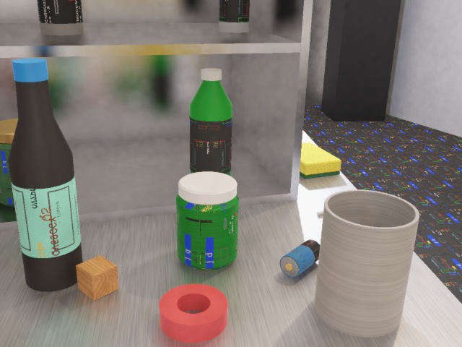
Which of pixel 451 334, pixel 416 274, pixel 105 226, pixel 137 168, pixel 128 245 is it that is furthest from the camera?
pixel 137 168

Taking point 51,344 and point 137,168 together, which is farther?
point 137,168

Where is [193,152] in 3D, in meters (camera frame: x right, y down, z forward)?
(-0.057, -0.032, 0.751)

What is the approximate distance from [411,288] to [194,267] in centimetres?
23.7

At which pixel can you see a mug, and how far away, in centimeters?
(364, 261), 43.5 centimeters

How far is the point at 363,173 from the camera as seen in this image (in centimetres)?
277.3

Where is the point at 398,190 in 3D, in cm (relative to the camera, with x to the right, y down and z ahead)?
(85.7, 8.7, 255.1)

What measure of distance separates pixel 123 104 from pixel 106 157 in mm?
120

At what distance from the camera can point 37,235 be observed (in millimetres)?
493

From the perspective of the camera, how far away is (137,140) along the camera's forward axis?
0.962 metres

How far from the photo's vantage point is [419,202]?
7.944 feet

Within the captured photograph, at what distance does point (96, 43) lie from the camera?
602 millimetres

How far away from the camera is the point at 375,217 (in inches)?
19.84

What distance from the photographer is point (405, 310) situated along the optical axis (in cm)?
50.1

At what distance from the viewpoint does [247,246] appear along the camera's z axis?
0.615 m

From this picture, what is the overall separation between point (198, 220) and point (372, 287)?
19.1 centimetres

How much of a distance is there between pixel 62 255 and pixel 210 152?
29.2cm

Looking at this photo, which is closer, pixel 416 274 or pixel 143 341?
pixel 143 341
